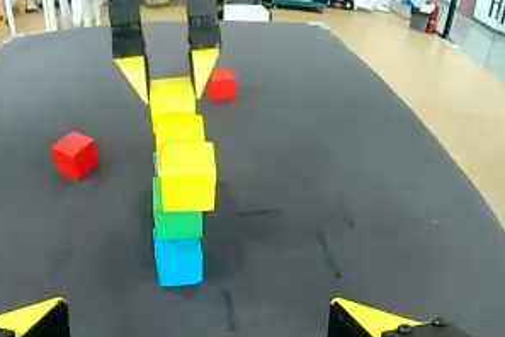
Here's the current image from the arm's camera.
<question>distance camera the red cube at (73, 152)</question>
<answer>approx. 30.5 cm</answer>
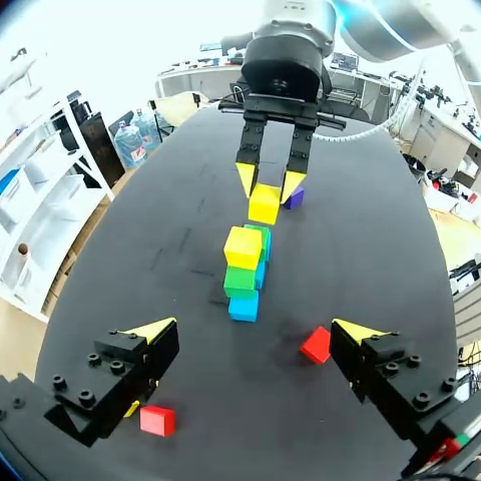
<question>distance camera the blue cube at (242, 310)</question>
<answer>approx. 22.1 cm</answer>
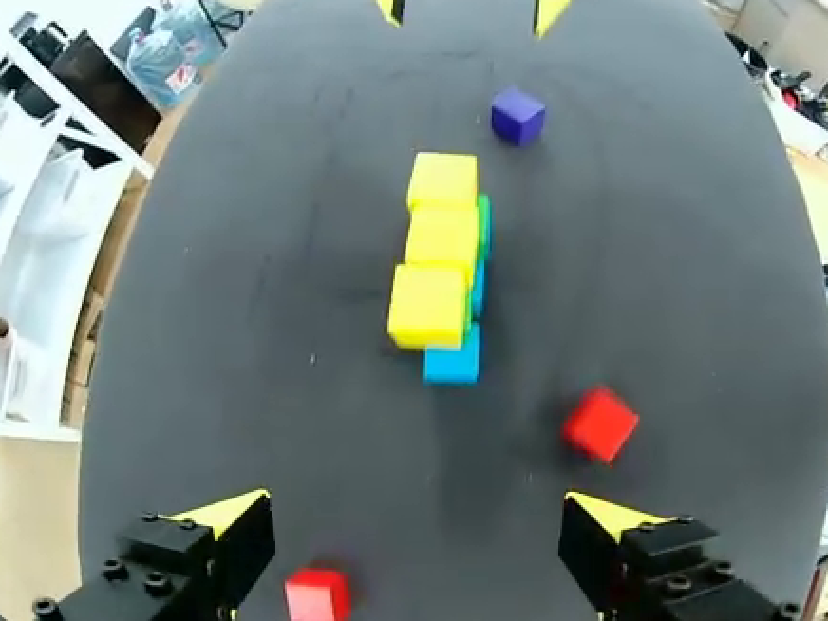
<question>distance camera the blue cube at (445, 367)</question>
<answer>approx. 22.1 cm</answer>
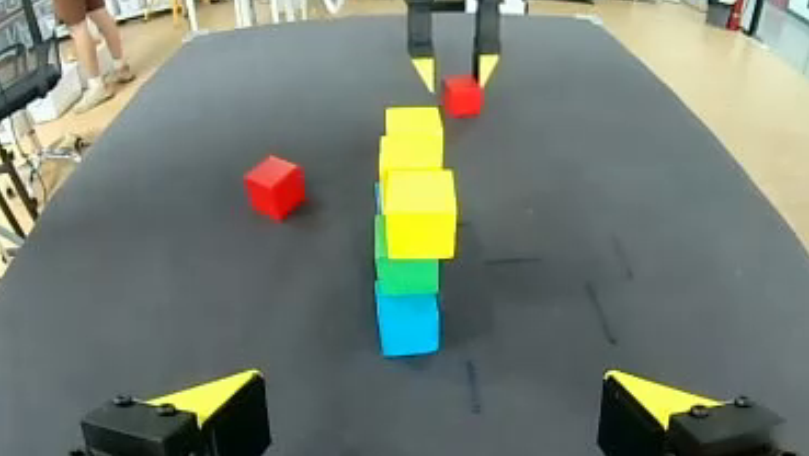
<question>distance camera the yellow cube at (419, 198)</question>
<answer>approx. 20.1 cm</answer>
